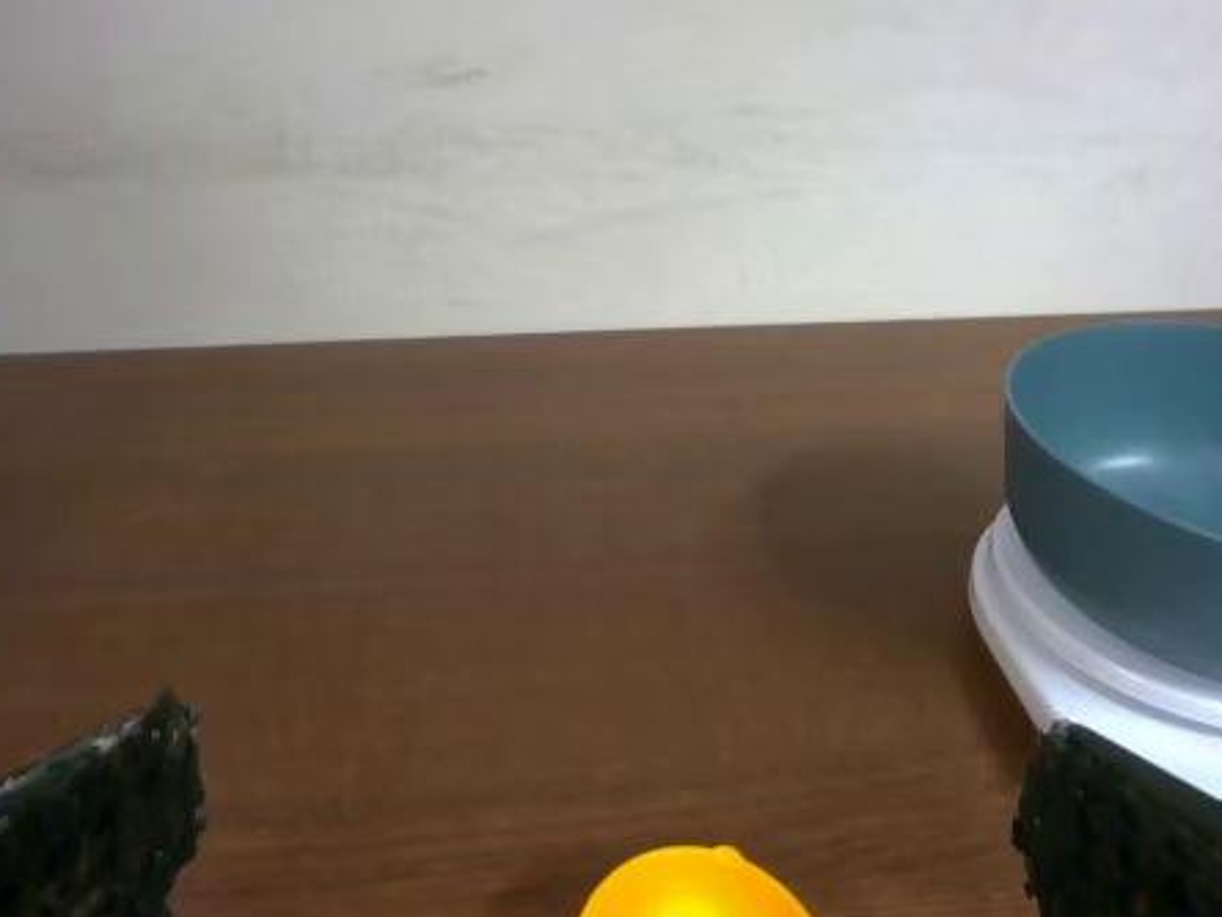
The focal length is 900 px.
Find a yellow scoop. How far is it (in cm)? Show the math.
Position in the image: (689, 893)
Opposite edges: (590, 894), (794, 894)
Apparent span = 794 − 590 = 204 px
Actual span ≈ 5.1 cm
Depth = focal length × actual span / apparent span = 900 × 5.1 / 204 = 22.5 cm
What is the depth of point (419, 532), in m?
0.422
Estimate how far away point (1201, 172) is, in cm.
59.8
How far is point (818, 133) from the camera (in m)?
0.569
